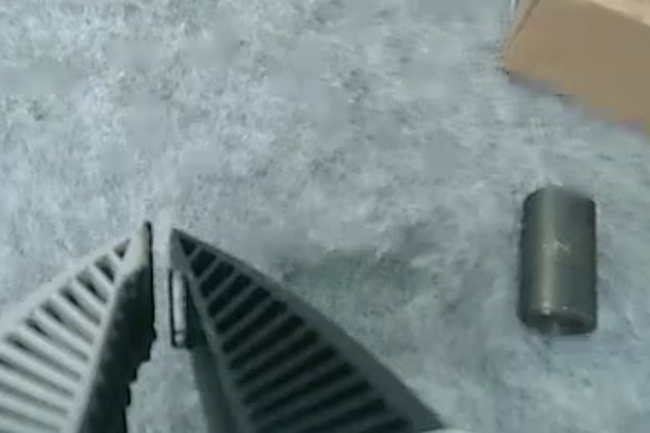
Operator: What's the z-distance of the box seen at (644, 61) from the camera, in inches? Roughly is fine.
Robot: 8 in
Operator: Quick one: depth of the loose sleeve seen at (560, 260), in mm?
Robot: 188 mm
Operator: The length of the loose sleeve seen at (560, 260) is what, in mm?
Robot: 37 mm
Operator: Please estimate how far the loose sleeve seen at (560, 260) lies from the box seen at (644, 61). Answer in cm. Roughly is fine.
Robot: 6 cm
